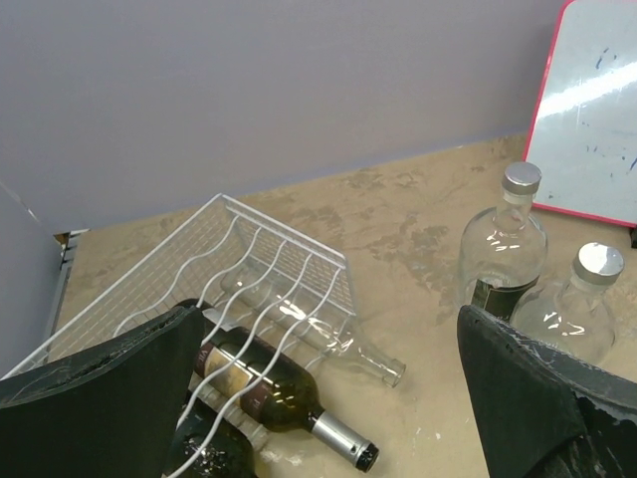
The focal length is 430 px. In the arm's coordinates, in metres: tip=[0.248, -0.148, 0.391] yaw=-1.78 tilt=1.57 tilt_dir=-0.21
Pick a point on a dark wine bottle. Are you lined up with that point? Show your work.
Dark wine bottle: pixel (233, 455)
Spot straight below the gripper: below the picture
Offset right in the picture ≈ -0.137 m
Offset up in the picture ≈ 0.050 m
Picture right, in the arm's axes = (cos(yaw), sin(yaw)) = (cos(-1.78), sin(-1.78)) = (-0.208, -0.978)
Picture up, in the arm's axes = (-sin(yaw), cos(yaw)) = (0.978, -0.208)
Move = offset right · picture right + offset up · picture up = -0.137 · (-0.208, -0.978) + 0.050 · (0.978, -0.208) = (0.077, 0.124) m
New position = tip + move = (0.248, -0.148) + (0.077, 0.124) = (0.325, -0.024) m
Length of the move = √(0.077² + 0.124²) = 0.146 m
Lined up (within 0.02 m)? 0.146 ≥ 0.02, so no
